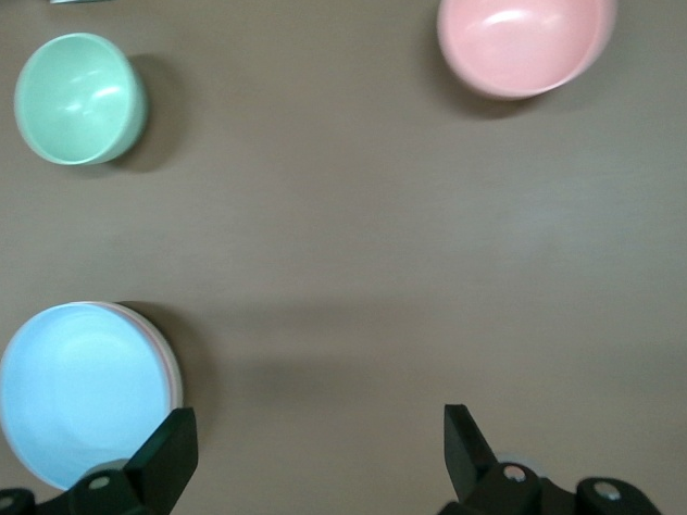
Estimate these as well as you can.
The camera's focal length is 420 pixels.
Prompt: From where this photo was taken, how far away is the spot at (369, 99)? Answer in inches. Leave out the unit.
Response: 16.6

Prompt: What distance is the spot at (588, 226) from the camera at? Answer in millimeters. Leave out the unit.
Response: 391

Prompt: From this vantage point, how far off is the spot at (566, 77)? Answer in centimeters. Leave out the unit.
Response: 34.9

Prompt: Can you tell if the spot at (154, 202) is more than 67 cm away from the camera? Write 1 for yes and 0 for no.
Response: 0

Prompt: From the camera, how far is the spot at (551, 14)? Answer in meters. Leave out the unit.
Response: 0.372

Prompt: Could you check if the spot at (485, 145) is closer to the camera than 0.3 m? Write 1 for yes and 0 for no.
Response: 0

